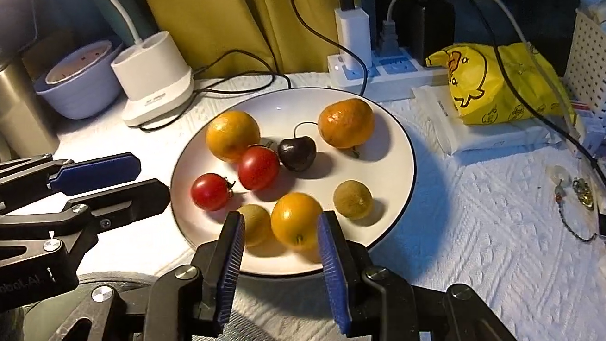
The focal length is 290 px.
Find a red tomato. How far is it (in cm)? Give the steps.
Pixel: (257, 166)
Opposite edges: (247, 189), (268, 148)
Size in the image = √((268 - 247)² + (189 - 148)²) = 46 px
True size ≈ 3.3 cm
Depth = focal length × true size / size in the image = 290 × 3.3 / 46 = 20.8 cm
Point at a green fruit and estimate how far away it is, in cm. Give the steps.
Pixel: (352, 197)
Opposite edges: (352, 180), (352, 219)
Size in the image = 219 - 180 = 39 px
True size ≈ 2.4 cm
Depth = focal length × true size / size in the image = 290 × 2.4 / 39 = 17.8 cm
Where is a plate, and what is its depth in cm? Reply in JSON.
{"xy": [386, 164], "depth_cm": 20.2}
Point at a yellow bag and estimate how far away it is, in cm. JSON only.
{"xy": [484, 99], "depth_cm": 17.9}
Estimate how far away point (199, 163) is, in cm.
22.9
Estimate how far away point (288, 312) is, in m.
0.146
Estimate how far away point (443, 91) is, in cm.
23.5
